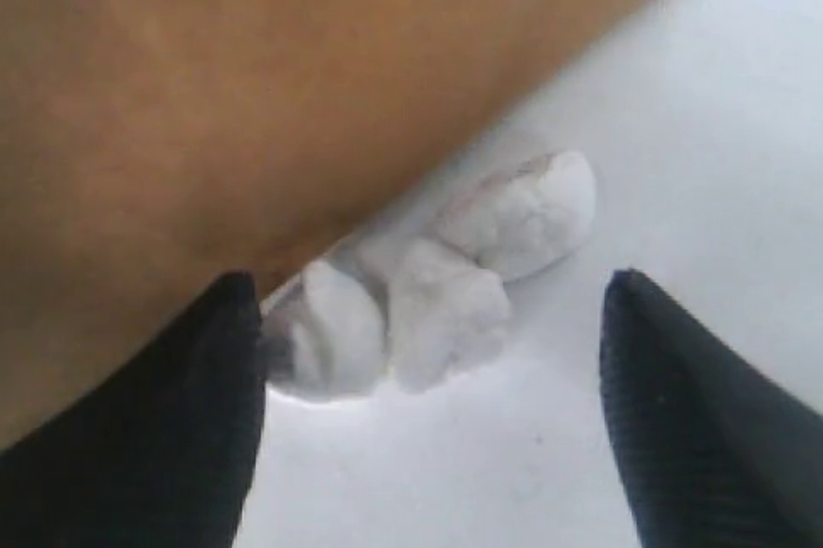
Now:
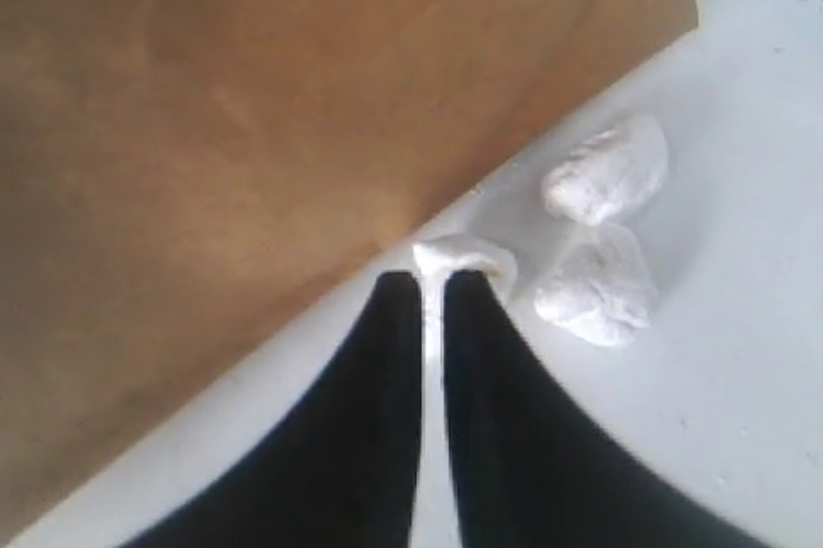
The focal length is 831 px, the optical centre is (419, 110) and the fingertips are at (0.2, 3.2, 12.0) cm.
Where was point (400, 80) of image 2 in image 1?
out of view
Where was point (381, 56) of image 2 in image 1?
out of view
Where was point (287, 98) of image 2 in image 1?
[210, 16]
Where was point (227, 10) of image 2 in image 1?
out of view
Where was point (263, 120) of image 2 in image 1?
[179, 47]
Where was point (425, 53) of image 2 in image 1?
out of view
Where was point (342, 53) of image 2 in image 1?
out of view
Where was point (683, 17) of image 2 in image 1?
out of view
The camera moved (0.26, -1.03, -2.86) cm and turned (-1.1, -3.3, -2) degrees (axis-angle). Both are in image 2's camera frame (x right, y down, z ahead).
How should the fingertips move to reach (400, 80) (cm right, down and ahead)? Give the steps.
In image 1: out of view, so can't triangulate
Depth by eye ≈ 12.5 cm
Right of the camera = (x - centre x) * depth / focal length = (400 - 419) * 12.5 / 831 = -0.3 cm
Down from the camera = (y - centre y) * depth / focal length = (80 - 110) * 12.5 / 831 = -0.5 cm
From the fingertips = (right, down, depth) - fingertips = (-0.3, -0.5, 12.5) - (0.2, 3.2, 12.0) = (-0.5, -3.7, 0.5) cm
Between the fingers? no
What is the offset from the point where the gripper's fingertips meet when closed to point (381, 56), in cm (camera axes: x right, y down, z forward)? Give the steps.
In image 1: out of view, so can't triangulate
Depth by eye ≈ 11.9 cm
Right of the camera = (x - centre x) * depth / focal length = (381 - 419) * 11.9 / 831 = -0.5 cm
Down from the camera = (y - centre y) * depth / focal length = (56 - 110) * 11.9 / 831 = -0.8 cm
From the fingertips = (right, down, depth) - fingertips = (-0.5, -0.8, 11.9) - (0.2, 3.2, 12.0) = (-0.7, -4.0, -0.1) cm
Between the fingers? no
